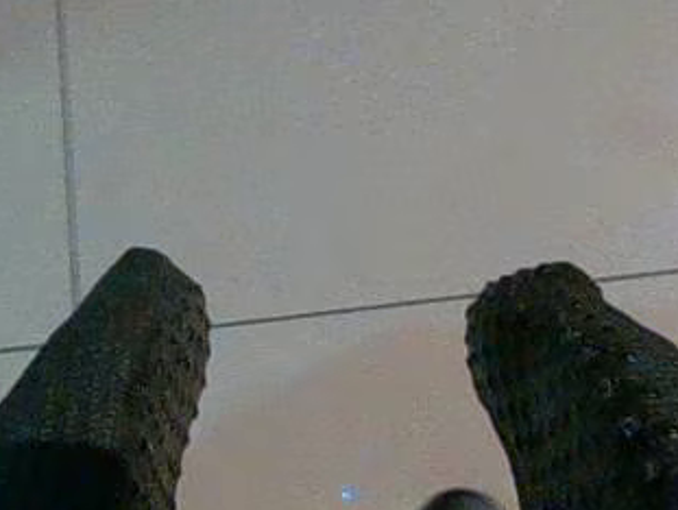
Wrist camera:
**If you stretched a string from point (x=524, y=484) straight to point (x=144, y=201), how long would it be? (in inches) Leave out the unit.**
25.4

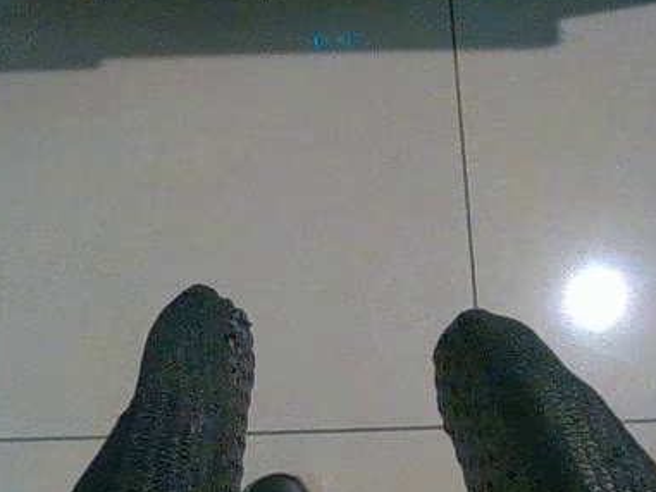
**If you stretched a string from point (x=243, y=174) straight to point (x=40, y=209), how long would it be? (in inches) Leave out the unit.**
8.0

